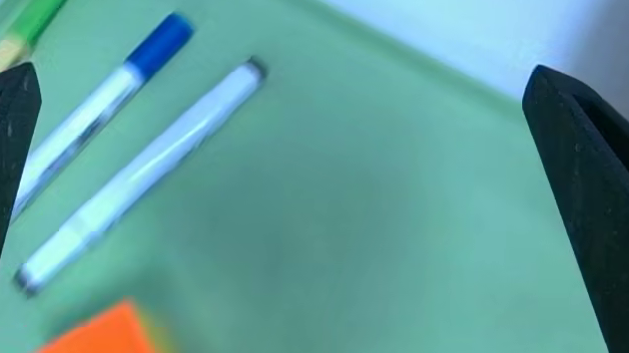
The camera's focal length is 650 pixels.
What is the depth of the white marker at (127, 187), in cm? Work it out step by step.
Real size ≈ 15.0 cm
Edge pixels: (21, 286), (260, 65)
Size in pixels = √((260 − 21)² + (286 − 65)²) = 326 px
Distance = focal length × real size ÷ size in pixels = 650 × 15.0 ÷ 326 = 29.9 cm
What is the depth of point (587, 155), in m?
0.106
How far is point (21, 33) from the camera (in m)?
0.347
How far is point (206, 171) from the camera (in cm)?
31.3
